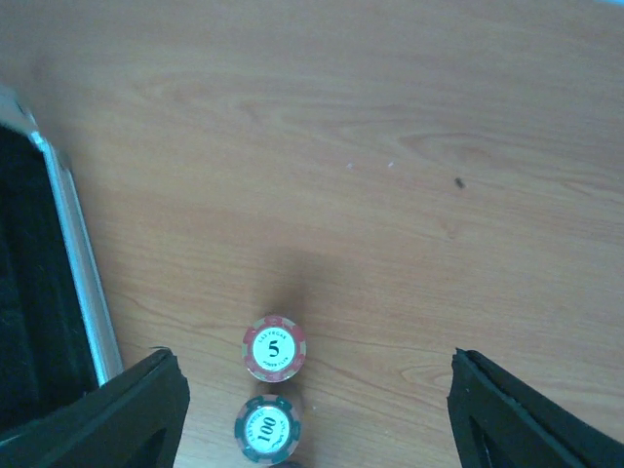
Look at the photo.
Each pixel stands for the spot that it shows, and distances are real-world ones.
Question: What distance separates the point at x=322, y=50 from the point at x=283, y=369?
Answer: 280 millimetres

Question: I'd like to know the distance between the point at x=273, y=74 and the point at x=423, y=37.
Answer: 148 millimetres

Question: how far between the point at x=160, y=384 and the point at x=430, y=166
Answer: 307 millimetres

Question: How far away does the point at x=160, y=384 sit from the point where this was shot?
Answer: 76 millimetres

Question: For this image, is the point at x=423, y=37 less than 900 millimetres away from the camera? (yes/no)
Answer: Yes

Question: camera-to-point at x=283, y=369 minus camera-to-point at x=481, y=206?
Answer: -99 millimetres

